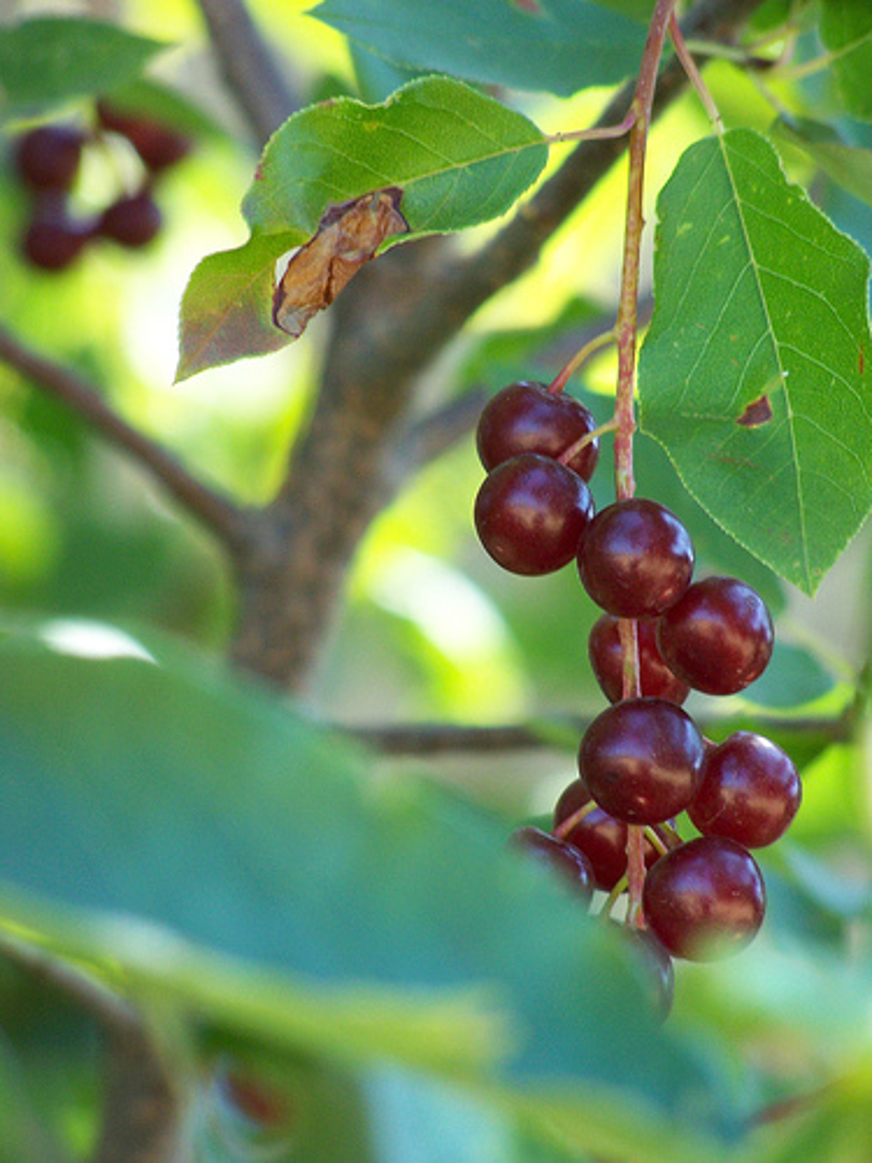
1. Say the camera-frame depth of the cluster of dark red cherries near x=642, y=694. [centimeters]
17.2 centimeters
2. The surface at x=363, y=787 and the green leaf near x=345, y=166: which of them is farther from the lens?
the green leaf near x=345, y=166
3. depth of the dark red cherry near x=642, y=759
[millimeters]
152 millimeters
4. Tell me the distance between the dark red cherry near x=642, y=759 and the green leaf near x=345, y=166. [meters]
0.050 meters
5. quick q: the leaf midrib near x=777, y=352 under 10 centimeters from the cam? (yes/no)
no
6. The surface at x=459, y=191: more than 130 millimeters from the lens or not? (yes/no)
yes
